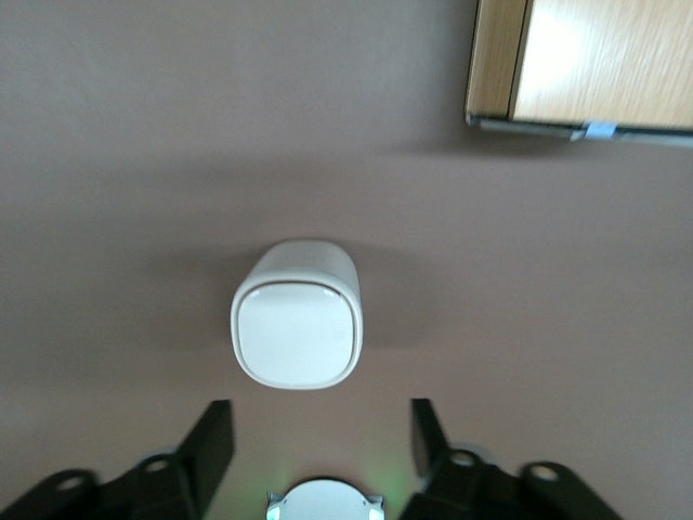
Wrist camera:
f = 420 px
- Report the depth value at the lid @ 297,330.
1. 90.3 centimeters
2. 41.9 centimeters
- 2. 41.9 centimeters
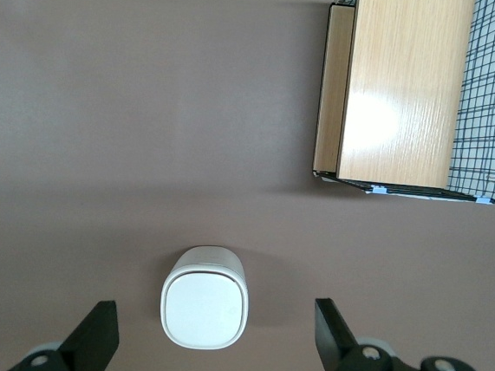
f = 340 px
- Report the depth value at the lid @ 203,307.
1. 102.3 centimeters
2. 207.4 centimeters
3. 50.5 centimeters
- 3. 50.5 centimeters
